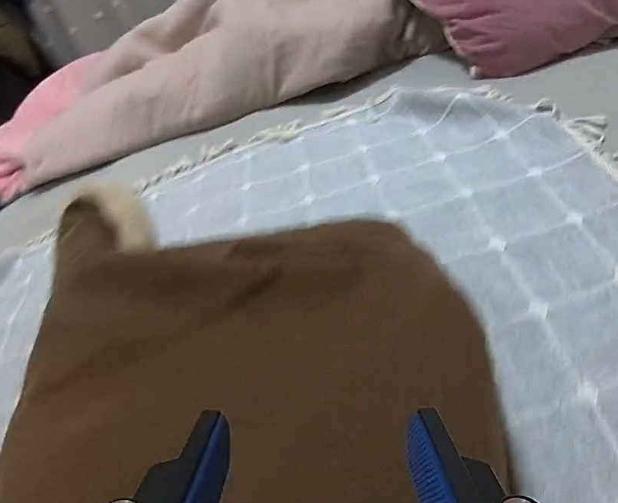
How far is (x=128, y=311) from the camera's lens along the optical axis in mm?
258

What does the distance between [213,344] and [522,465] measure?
179 millimetres

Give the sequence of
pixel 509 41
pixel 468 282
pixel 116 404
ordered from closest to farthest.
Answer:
1. pixel 116 404
2. pixel 468 282
3. pixel 509 41

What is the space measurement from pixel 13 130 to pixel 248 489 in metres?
1.25

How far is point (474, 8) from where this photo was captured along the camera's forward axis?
1.798 feet

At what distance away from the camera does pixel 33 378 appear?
0.805 ft

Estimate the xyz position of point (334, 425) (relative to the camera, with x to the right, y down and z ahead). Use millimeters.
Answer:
(10, 69, 180)

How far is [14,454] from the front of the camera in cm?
20.4

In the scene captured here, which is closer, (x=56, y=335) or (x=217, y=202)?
(x=56, y=335)

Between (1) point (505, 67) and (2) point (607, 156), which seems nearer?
(2) point (607, 156)

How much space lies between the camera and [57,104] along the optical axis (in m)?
1.15

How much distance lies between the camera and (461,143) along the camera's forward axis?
468 millimetres

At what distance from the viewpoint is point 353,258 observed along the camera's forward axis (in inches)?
9.49

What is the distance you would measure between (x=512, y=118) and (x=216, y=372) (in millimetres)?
404

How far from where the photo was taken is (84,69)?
4.071ft

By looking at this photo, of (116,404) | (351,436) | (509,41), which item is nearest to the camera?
(351,436)

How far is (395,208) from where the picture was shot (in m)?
0.42

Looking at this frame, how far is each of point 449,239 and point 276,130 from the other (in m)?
0.34

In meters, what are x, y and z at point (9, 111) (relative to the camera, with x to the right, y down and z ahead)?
(-1.440, -0.714, 1.882)

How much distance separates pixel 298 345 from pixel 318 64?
54.6 cm

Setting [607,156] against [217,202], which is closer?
[607,156]

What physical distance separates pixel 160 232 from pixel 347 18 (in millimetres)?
412

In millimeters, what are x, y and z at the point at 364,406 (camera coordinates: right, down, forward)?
(22, 62, 183)
